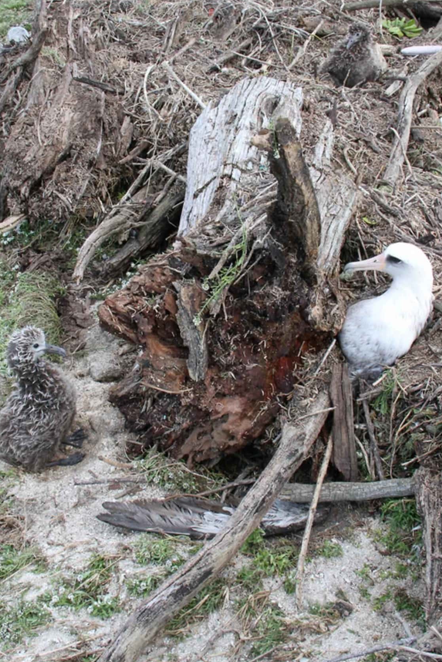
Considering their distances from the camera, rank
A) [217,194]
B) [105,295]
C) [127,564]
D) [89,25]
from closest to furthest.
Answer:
[127,564]
[217,194]
[105,295]
[89,25]

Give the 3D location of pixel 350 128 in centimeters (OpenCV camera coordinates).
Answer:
(110, -171, 598)

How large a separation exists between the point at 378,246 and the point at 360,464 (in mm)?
1509

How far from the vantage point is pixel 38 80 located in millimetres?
6097

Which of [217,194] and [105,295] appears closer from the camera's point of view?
[217,194]

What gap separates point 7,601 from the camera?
3570 millimetres

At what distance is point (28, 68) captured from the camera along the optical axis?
21.0ft

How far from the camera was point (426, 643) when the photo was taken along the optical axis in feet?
9.29

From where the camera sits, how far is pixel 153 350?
415 cm

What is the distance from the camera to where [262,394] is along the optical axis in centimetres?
414

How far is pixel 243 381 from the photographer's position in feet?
13.5

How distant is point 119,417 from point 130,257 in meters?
1.50

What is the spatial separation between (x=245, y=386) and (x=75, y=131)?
2.94 meters

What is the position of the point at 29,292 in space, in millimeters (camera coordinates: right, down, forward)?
(-1460, -294, 5443)

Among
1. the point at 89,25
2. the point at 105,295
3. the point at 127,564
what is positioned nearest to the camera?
the point at 127,564

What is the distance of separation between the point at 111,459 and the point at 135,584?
0.95 meters

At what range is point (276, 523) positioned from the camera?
12.5ft

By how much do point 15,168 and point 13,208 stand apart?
372 millimetres

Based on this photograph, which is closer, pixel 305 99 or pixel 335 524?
pixel 335 524

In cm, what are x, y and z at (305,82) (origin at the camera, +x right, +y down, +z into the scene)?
(80, -234, 660)

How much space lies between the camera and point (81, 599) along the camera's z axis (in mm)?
3547

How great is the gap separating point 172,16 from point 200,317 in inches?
193

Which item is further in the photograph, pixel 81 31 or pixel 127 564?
pixel 81 31
